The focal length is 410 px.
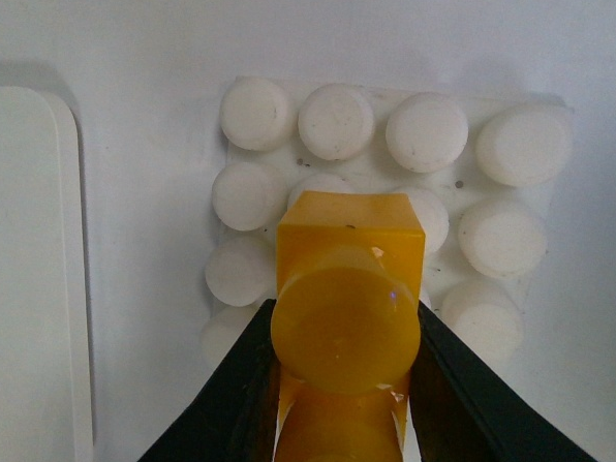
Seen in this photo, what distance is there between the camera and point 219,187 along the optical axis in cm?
15.0

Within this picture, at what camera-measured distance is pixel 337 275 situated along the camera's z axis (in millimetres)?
71

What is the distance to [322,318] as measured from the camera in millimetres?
71

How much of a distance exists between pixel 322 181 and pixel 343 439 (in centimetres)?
8.0

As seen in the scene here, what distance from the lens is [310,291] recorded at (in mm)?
72

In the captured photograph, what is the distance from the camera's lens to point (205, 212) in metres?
0.182

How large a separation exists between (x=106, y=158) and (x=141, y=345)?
0.091 m

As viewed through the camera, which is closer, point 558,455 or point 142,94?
point 558,455

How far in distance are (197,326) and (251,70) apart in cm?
11.5

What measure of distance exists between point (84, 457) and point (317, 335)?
7.98 inches

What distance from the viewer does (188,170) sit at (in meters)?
0.180

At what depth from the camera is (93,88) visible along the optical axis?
0.186m

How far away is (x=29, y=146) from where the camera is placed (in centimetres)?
17.8

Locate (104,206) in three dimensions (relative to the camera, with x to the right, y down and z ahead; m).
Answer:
(-0.096, -0.012, 0.194)

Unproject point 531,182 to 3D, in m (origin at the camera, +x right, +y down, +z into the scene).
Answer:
(0.066, -0.014, 0.122)

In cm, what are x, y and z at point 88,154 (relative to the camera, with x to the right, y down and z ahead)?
(-10.3, -3.6, 19.2)

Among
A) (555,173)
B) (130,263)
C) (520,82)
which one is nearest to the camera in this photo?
(555,173)

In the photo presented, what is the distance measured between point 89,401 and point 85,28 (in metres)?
0.180

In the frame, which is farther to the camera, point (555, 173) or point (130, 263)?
point (130, 263)

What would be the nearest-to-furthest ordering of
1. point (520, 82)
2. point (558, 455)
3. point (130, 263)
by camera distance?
point (558, 455) < point (520, 82) < point (130, 263)

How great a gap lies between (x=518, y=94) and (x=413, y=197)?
59 mm

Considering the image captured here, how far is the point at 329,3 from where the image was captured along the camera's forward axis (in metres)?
0.157
